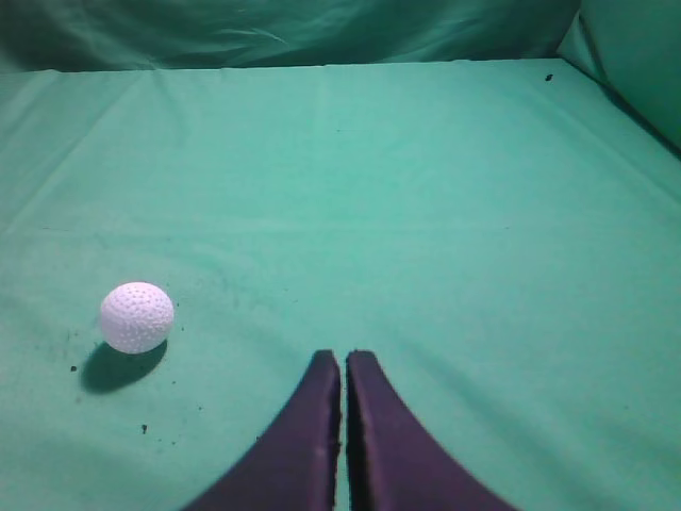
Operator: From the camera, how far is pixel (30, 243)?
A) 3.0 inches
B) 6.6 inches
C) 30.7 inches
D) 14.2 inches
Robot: D
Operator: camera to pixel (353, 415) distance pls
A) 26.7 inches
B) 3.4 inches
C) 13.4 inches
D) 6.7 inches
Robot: B
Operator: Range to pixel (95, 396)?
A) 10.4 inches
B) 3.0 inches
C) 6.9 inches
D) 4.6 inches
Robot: A
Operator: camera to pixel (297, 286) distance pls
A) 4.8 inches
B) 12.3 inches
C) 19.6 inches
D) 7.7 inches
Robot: B
